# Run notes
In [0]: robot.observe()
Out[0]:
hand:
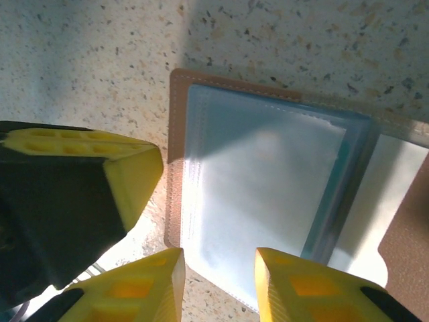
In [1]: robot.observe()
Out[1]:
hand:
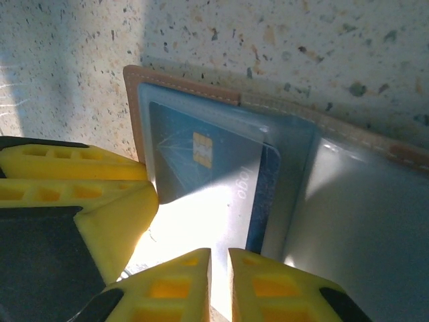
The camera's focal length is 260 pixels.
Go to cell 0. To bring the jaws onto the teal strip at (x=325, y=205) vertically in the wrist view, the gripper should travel two centimetres up.
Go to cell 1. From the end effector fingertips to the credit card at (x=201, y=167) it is three centimetres.
